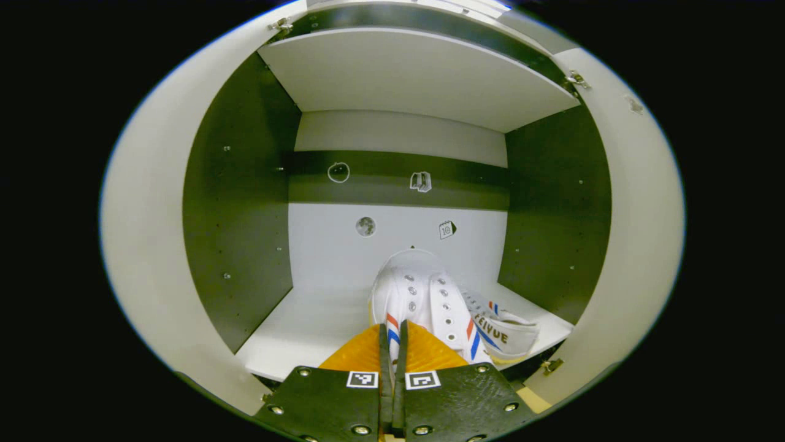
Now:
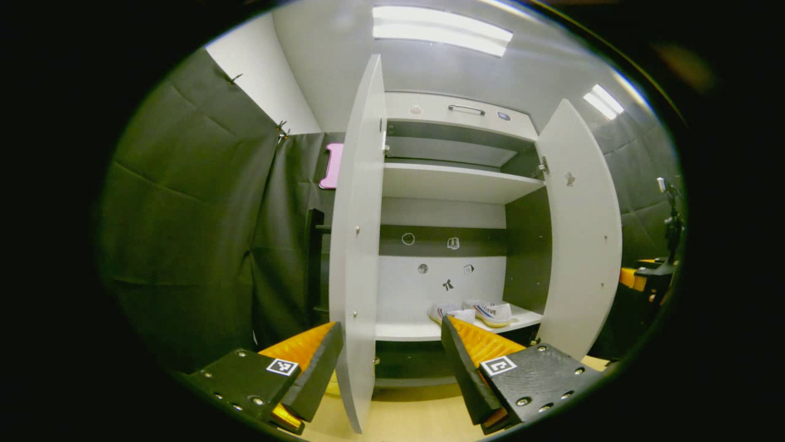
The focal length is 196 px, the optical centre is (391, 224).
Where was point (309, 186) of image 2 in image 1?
hidden
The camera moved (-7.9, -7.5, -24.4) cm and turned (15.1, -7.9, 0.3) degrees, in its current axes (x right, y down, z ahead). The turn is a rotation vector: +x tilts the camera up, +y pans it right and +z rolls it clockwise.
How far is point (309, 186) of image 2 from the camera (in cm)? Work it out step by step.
In image 1: hidden, so can't triangulate
Depth ~ 108.1 cm
